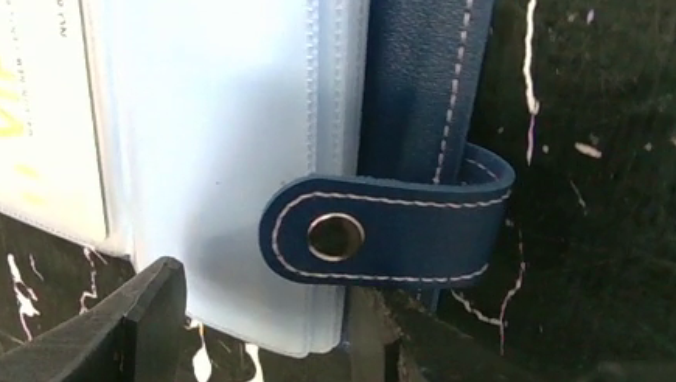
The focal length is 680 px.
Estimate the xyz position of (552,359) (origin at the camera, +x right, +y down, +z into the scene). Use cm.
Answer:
(4.5, 3.5, 14.4)

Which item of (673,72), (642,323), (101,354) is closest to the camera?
(101,354)

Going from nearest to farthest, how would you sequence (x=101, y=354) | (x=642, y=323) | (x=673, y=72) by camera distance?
(x=101, y=354) < (x=673, y=72) < (x=642, y=323)

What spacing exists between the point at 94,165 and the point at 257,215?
51 mm

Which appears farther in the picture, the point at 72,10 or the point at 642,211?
the point at 72,10

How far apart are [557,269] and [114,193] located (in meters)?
0.10

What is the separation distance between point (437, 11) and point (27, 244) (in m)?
0.16

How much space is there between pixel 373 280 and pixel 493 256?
0.03 meters

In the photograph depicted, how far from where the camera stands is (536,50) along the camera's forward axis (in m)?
0.12

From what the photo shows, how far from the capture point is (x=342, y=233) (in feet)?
0.38

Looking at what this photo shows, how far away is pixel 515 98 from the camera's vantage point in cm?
12.3

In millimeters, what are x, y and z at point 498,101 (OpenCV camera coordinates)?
(29, -16, 124)

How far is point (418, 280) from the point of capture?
0.12m

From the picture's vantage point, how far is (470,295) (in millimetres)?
146

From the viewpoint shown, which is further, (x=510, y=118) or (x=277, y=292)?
(x=277, y=292)

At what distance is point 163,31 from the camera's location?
0.13 m

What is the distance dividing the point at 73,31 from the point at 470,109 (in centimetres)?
8.8

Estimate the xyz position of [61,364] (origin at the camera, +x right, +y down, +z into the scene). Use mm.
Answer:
(-35, 22, 82)

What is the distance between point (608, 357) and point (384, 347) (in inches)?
2.63

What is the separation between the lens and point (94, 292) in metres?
0.21

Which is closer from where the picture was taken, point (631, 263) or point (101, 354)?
point (101, 354)

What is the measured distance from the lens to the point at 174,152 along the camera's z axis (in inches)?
5.61

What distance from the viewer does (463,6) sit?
0.378ft
